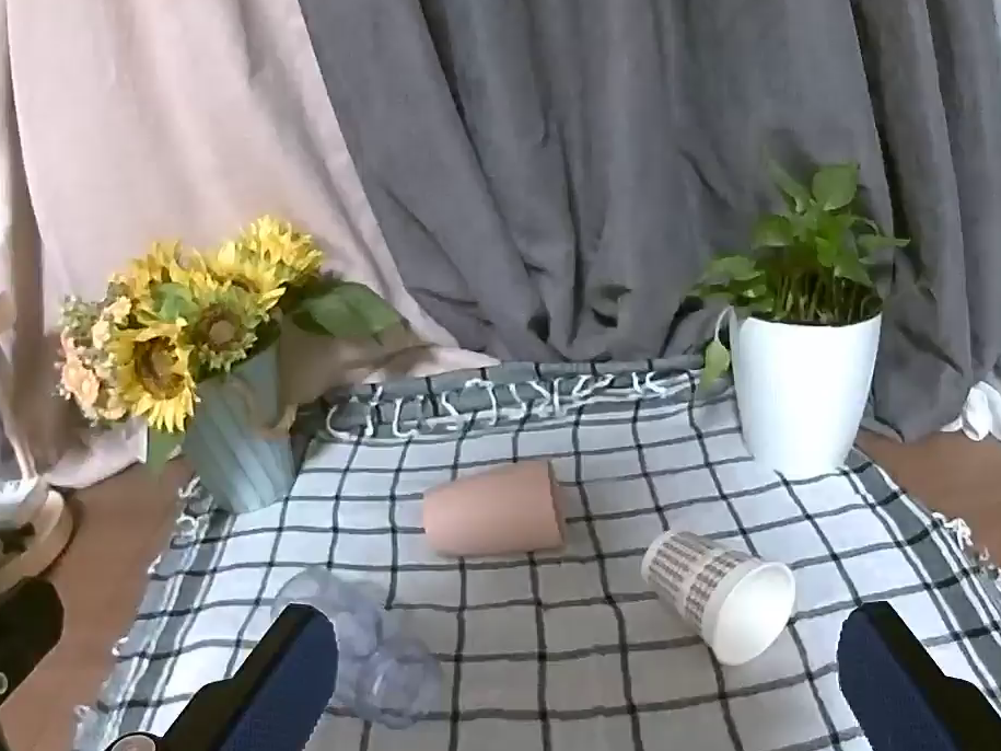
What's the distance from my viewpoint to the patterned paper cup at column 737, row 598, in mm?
403 mm
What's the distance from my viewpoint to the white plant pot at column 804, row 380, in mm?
554 mm
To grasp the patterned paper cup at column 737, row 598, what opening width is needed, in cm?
5.9 cm
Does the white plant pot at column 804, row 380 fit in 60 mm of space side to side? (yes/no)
no
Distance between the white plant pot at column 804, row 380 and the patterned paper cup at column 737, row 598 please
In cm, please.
23.0 cm
